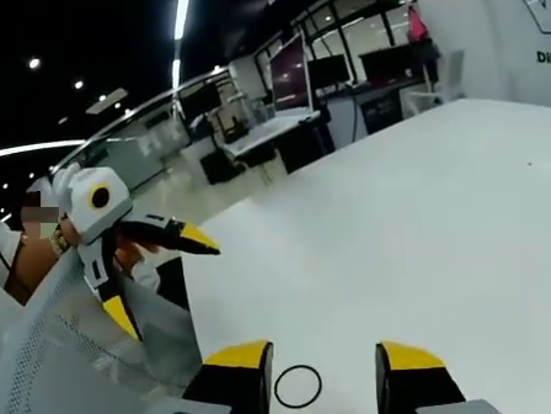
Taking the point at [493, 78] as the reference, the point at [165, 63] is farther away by 8.9 ft.
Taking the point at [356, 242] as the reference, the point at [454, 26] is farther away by 3.5 ft.
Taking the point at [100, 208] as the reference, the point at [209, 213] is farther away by 8.7 ft.
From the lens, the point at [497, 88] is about 4.3 ft away.
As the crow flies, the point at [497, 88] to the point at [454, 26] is 2.1 ft.
